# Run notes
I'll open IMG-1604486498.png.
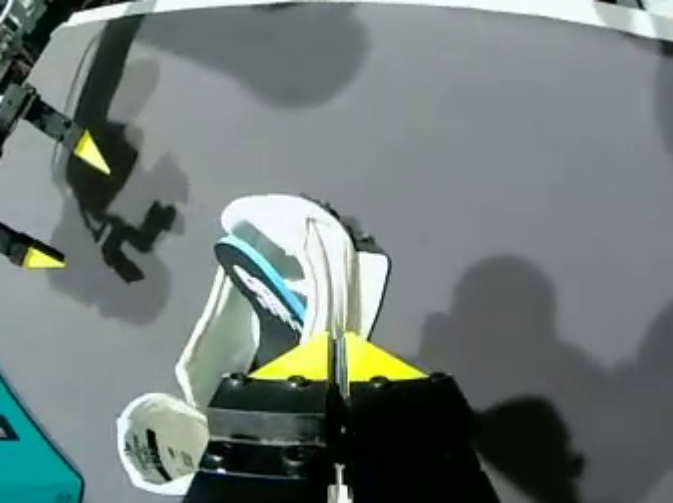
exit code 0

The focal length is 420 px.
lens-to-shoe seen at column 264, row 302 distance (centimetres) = 26.4
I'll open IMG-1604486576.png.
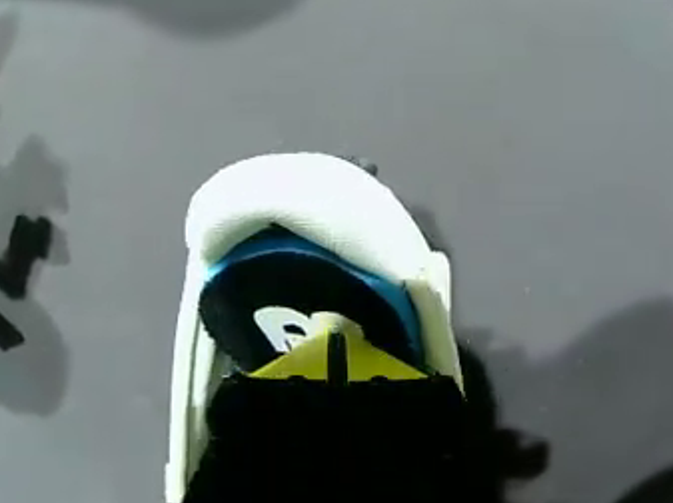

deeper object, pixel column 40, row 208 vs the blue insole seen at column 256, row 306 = pixel column 40, row 208
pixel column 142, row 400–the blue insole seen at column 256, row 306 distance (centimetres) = 13.5
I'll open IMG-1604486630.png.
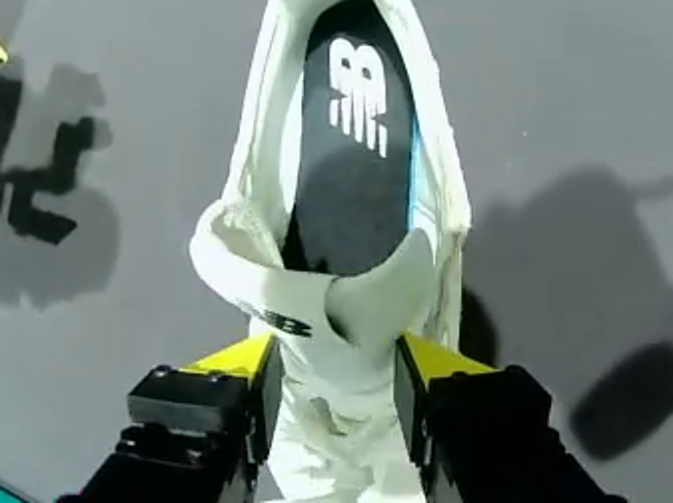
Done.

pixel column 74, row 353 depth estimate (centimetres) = 25.8
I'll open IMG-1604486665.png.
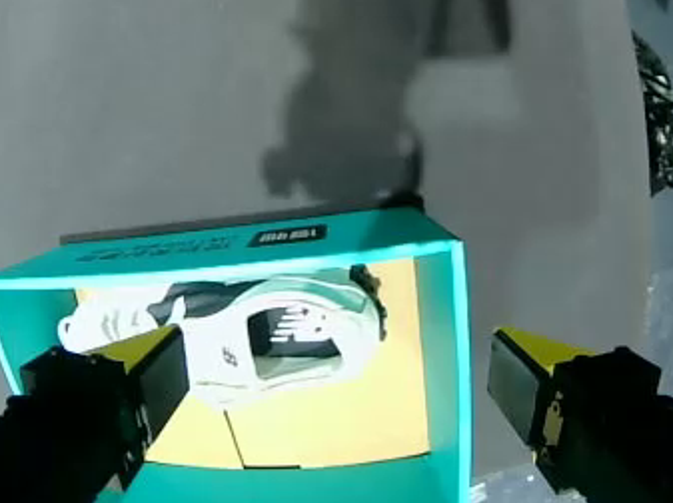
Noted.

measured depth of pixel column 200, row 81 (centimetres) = 35.0
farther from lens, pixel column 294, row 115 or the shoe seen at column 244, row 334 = pixel column 294, row 115
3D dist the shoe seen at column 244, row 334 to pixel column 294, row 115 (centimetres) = 19.3
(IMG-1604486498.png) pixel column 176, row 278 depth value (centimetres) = 38.3
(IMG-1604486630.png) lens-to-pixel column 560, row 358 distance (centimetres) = 22.0
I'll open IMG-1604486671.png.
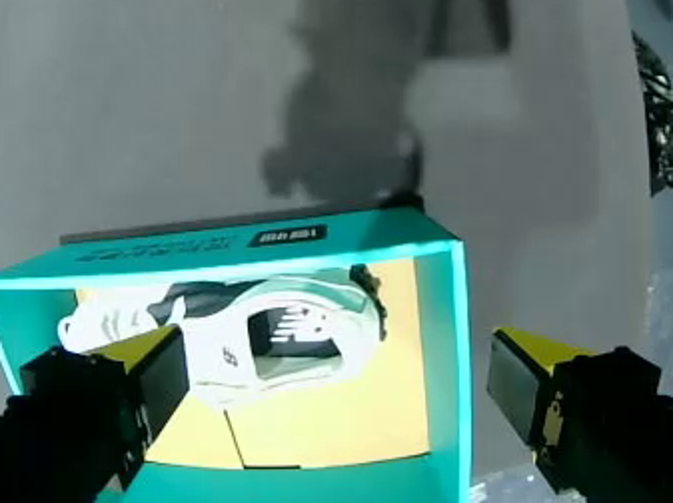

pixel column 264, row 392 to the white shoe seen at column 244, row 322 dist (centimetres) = 6.0
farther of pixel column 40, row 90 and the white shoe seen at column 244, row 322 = pixel column 40, row 90
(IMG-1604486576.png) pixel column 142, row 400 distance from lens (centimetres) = 19.3
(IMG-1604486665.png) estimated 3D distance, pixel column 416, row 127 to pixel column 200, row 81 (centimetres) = 20.2
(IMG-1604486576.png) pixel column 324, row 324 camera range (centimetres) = 10.4
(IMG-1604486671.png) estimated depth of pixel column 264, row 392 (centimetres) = 30.9
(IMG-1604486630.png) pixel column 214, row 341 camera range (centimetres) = 24.5
